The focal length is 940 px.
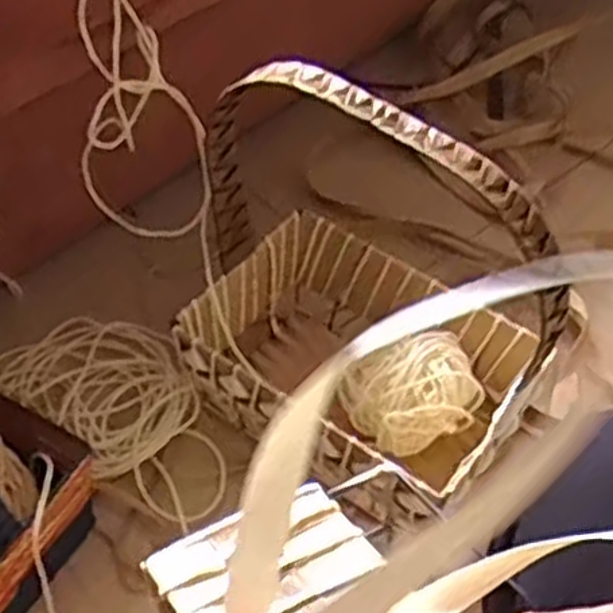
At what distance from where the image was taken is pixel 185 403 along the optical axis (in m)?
1.07

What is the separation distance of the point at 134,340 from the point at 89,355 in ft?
0.18

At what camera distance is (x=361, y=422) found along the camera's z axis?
3.391ft

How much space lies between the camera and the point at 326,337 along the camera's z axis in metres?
1.18

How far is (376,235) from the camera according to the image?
134.5cm

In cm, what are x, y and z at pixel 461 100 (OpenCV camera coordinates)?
(23.6, -31.2, 145.6)

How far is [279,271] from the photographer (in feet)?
3.71

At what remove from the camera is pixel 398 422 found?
0.96m

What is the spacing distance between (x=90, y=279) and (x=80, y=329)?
78 mm

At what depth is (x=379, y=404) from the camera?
1015mm

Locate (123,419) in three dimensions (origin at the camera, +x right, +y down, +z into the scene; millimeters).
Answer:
(-209, 129, 1072)

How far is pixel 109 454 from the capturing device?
3.415ft

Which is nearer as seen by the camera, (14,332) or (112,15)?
(112,15)

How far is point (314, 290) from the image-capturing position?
1.17 m

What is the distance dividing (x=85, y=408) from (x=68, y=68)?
401 millimetres

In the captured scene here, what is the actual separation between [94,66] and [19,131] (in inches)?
10.84

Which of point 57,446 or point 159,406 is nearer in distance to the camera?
point 57,446

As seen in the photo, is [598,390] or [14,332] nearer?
[598,390]

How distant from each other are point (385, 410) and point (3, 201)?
0.52 metres

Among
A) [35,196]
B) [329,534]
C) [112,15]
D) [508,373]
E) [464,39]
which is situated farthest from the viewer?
[464,39]

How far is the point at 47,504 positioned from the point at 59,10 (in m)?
0.44

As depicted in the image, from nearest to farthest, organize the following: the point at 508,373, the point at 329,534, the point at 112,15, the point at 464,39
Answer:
the point at 329,534 → the point at 112,15 → the point at 508,373 → the point at 464,39

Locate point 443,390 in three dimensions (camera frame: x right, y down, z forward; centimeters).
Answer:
(14.5, 8.9, 99.0)
